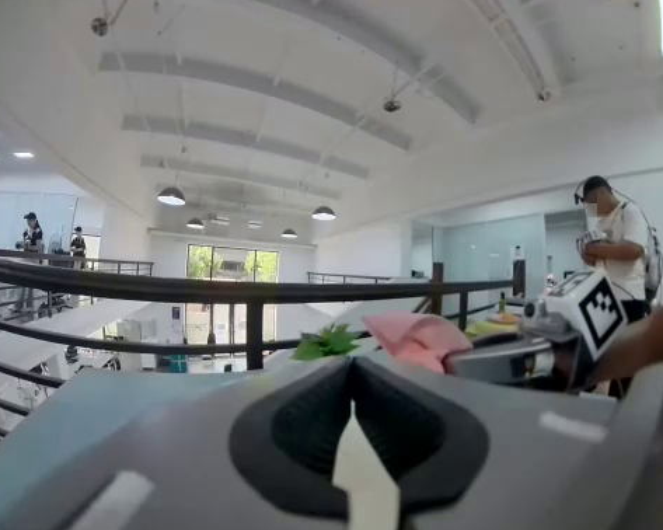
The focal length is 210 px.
Which sits further from the lens, the spot at pixel (x=300, y=227) or the cloth at (x=415, y=338)?
A) the cloth at (x=415, y=338)
B) the spot at pixel (x=300, y=227)
Answer:
B
Which sits further from the lens, the spot at pixel (x=433, y=147) or the spot at pixel (x=505, y=180)?
A) the spot at pixel (x=433, y=147)
B) the spot at pixel (x=505, y=180)
Answer:
A
Which sits further from the lens, the spot at pixel (x=530, y=216) or the spot at pixel (x=297, y=236)?
A) the spot at pixel (x=297, y=236)
B) the spot at pixel (x=530, y=216)
Answer:
A
What depth does the camera see the spot at pixel (x=285, y=91) at?
A) 2.57 metres
B) 0.93 metres
C) 1.55 metres
D) 0.56 metres
Answer:
A
How much distance separates the camera from the spot at pixel (x=524, y=118)?
A) 8.22 metres
B) 4.03 metres
C) 0.97 metres
D) 1.98 metres
Answer:
D
What is the distance between the cloth at (x=415, y=338) and the spot at pixel (x=530, y=216), measured point to point?
A) 3.08 metres
B) 5.18 metres
C) 1.83 metres
D) 8.73 metres
Answer:
B
I'm wondering how far the spot at pixel (x=297, y=236) is from the spot at pixel (x=524, y=118).
A) 6.10 metres
B) 10.33 metres
C) 17.49 metres
Answer:
A
